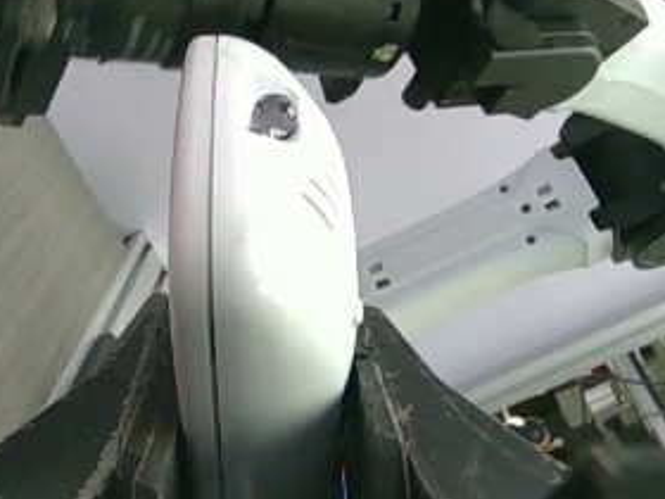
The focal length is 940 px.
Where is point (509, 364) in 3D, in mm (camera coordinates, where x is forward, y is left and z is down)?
(945, -175, 114)

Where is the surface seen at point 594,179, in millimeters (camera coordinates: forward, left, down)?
(519, -144, -39)

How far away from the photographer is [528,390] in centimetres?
93.2

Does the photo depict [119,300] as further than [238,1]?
Yes

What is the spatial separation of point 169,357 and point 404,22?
0.630 feet

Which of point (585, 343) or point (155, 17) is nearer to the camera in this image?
point (155, 17)

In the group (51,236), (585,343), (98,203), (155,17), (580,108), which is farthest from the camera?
(585,343)

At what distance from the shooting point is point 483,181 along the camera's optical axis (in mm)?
879

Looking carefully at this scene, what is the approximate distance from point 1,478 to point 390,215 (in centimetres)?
81.6

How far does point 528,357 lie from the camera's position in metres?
0.941

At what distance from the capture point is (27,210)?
2.176ft

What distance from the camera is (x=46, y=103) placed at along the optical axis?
0.862 ft

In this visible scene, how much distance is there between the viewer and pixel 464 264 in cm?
52.7

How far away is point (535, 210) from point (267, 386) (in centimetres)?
44.5

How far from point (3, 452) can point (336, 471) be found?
3.7 cm

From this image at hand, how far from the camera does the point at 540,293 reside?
36.11 inches

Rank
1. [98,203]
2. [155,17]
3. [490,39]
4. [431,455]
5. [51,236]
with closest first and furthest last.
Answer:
[431,455] → [155,17] → [490,39] → [51,236] → [98,203]

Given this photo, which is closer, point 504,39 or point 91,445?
point 91,445

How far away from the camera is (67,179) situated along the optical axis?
76.9 centimetres

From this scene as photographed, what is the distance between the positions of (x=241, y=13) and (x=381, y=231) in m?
0.641

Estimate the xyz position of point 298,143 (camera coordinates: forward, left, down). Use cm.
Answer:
(9.9, 0.4, -1.1)

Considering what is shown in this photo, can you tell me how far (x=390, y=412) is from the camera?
0.096 metres

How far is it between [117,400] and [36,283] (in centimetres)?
55.3
